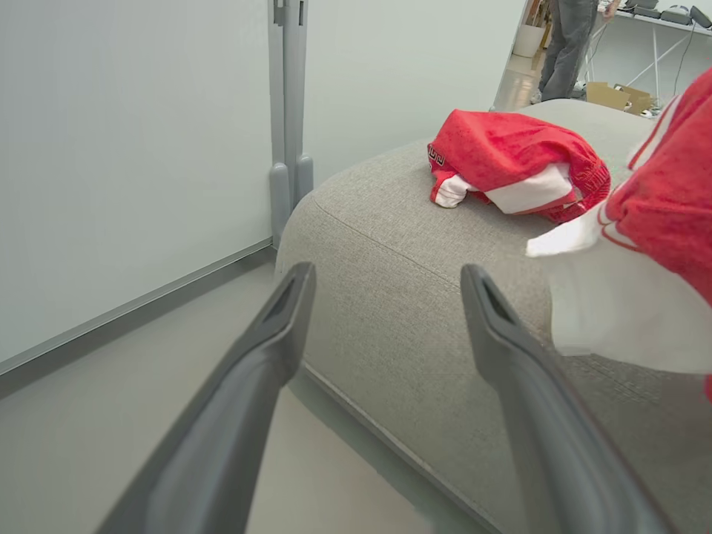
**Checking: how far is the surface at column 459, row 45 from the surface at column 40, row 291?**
105.8 cm

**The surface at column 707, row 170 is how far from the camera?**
13.0 cm

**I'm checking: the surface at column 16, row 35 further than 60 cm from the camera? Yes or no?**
no

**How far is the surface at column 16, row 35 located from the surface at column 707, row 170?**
55.4 cm

